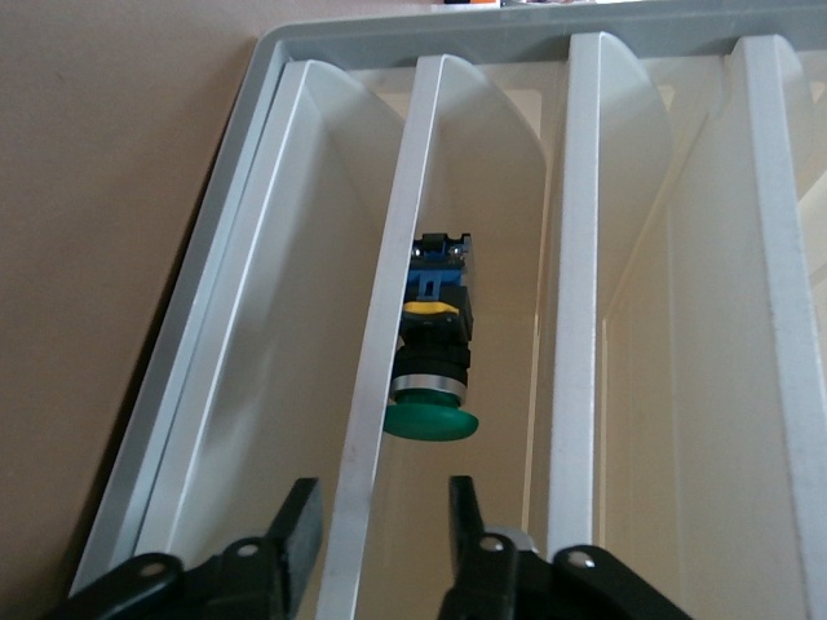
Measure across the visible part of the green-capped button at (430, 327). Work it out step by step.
Physical size ≈ 7.9 cm
Opposite edges: (430, 234), (430, 441)
Apparent size = 441 - 234 = 207 px
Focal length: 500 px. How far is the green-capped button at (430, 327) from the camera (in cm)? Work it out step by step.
Depth = focal length · physical size / apparent size = 500 · 7.9 / 207 = 19.1 cm
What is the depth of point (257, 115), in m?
0.23
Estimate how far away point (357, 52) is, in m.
0.23
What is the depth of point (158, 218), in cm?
19.0
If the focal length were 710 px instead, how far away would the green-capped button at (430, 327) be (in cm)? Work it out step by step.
Depth = focal length · physical size / apparent size = 710 · 7.9 / 207 = 27.1 cm
